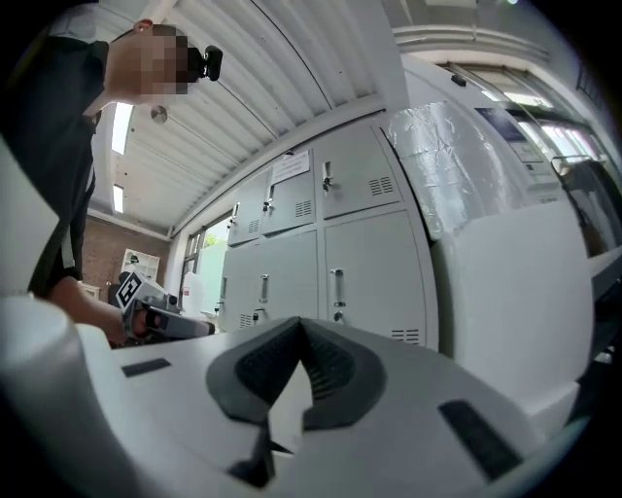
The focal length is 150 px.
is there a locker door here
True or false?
True
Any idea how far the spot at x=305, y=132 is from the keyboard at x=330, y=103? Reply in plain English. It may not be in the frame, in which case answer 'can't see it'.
can't see it
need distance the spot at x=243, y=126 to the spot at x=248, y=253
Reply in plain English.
The actual distance between the spot at x=243, y=126 and the spot at x=248, y=253 is close to 64.2 inches.
